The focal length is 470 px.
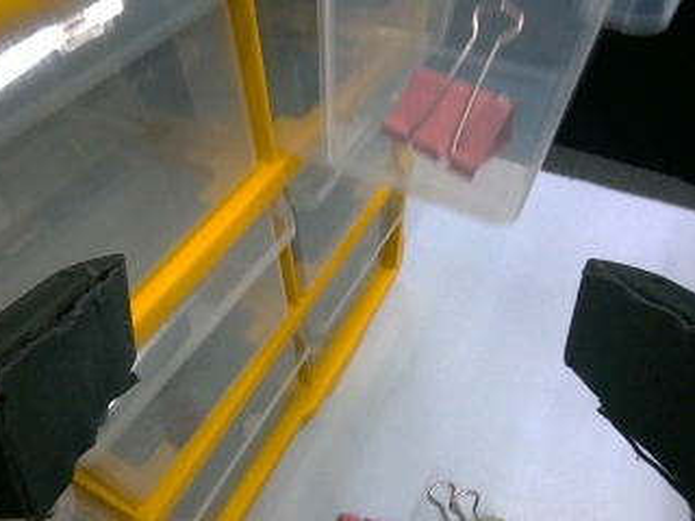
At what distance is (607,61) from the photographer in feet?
3.623

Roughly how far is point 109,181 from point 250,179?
62 millimetres

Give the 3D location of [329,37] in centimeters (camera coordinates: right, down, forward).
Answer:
(-0.5, -6.3, 13.2)

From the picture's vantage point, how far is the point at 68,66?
0.087 metres

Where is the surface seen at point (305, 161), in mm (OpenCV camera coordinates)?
(-17, -39, 186)

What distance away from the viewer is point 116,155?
0.116 m

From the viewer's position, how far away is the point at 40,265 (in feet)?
0.328

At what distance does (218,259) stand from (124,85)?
0.222ft

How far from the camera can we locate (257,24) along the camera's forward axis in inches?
5.48

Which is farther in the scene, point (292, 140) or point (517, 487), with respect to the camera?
point (517, 487)

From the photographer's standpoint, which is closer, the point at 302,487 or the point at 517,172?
the point at 517,172

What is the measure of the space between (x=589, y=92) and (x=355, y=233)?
1.119m

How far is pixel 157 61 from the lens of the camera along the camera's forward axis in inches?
4.58

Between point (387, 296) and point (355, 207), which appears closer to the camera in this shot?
point (355, 207)

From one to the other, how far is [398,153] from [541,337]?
0.888 feet

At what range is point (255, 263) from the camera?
0.184 m

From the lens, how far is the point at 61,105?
0.091 meters
